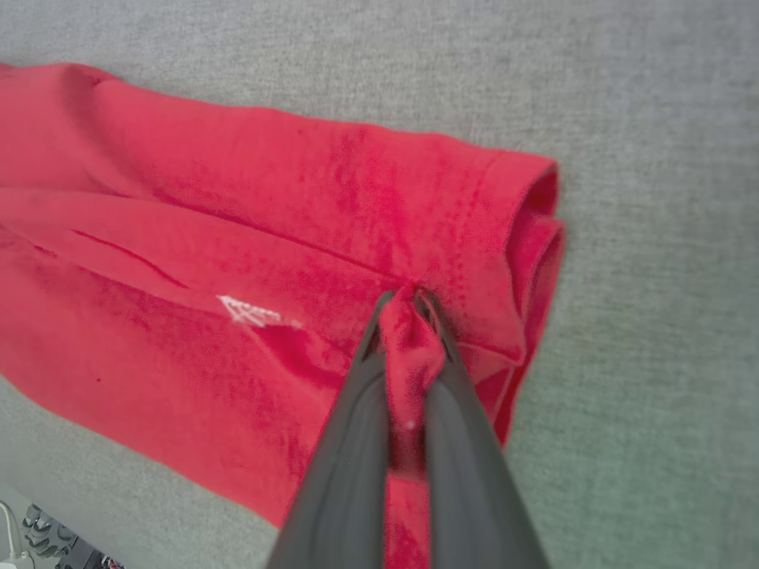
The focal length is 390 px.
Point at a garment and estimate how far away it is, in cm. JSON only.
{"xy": [216, 238], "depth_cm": 12.3}
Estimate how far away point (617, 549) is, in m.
0.095
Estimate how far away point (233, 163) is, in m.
0.124
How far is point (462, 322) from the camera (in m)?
0.101
